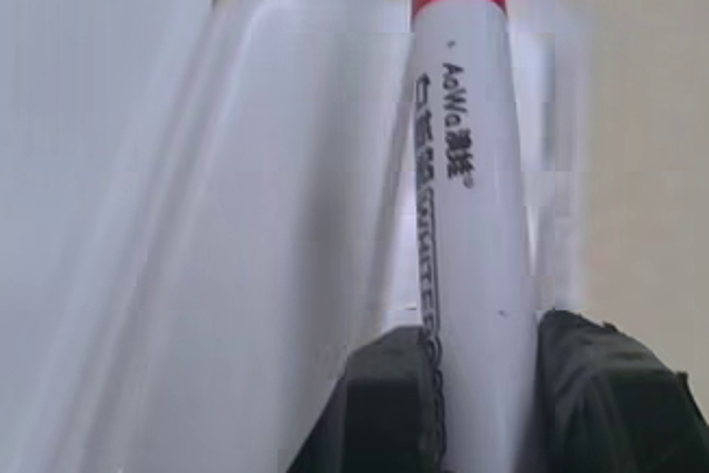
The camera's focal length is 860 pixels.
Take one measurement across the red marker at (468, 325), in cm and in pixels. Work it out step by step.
Physical size ≈ 1.2 cm
Edges: (425, 327), (535, 322)
Apparent size = √((535 - 425)² + (327 - 322)²) = 110 px
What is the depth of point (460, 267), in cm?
9.5
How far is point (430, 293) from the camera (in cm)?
9.7
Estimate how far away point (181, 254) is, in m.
0.17
